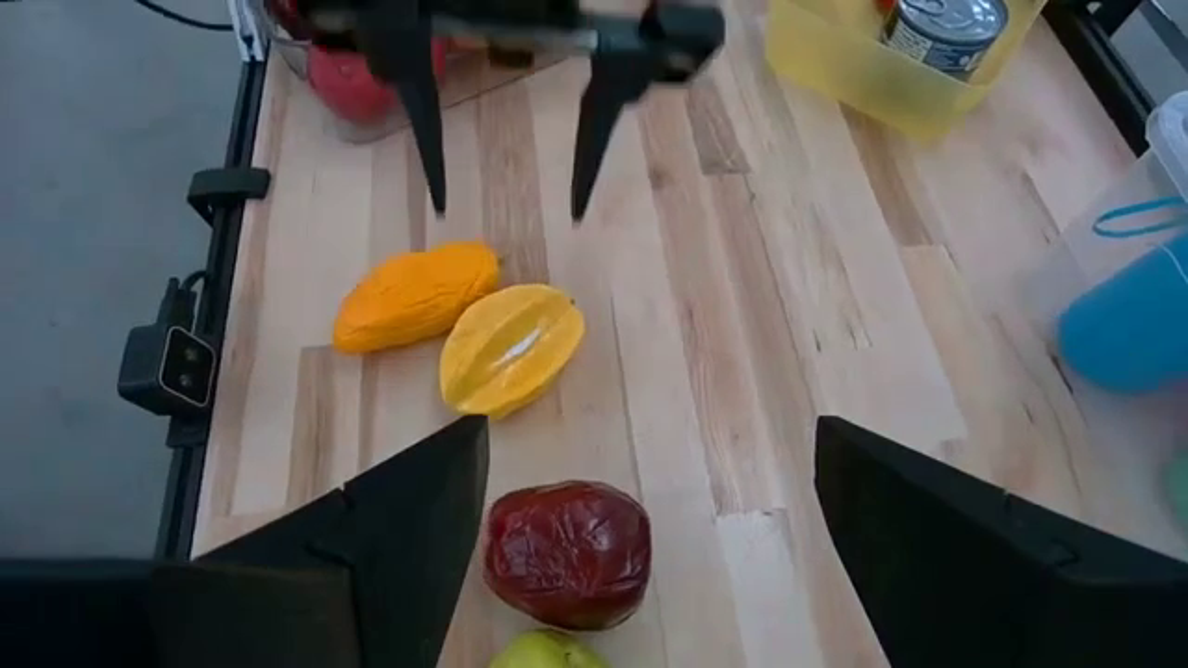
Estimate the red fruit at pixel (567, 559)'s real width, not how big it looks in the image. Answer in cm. It's about 8.4cm across.
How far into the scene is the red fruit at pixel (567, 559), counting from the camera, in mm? I'd say 296mm.
